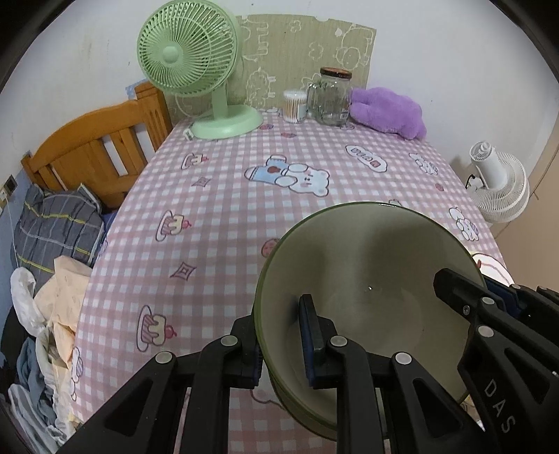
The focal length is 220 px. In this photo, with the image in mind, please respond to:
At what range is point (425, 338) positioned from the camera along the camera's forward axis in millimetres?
116

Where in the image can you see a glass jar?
[329, 95]

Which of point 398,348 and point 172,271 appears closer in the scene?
point 398,348

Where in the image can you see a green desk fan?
(196, 59)

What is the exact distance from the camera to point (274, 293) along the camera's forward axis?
0.326ft

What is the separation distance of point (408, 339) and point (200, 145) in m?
0.458

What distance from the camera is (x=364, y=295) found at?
13.9 centimetres

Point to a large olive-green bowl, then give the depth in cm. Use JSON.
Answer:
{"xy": [367, 265], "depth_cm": 13.6}

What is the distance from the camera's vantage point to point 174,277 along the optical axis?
0.228 metres

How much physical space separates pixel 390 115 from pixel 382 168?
0.195 m

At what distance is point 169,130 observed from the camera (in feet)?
1.664

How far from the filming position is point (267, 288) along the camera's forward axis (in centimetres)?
9.6

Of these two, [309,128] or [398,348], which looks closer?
[398,348]

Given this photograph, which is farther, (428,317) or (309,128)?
(309,128)

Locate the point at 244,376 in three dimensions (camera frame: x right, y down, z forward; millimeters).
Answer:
(-13, 47, 65)

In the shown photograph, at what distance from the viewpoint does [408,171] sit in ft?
1.172

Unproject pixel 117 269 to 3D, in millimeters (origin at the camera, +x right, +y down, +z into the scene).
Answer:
(-223, 34, 228)

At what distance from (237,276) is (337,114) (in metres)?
0.418

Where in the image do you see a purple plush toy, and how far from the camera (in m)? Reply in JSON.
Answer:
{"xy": [388, 112], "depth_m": 0.405}

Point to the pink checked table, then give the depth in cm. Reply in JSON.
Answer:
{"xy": [227, 196], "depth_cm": 30.1}

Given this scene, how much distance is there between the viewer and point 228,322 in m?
0.203

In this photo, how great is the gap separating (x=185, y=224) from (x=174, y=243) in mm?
33

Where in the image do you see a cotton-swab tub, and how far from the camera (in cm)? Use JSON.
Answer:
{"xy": [293, 104], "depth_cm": 40.7}
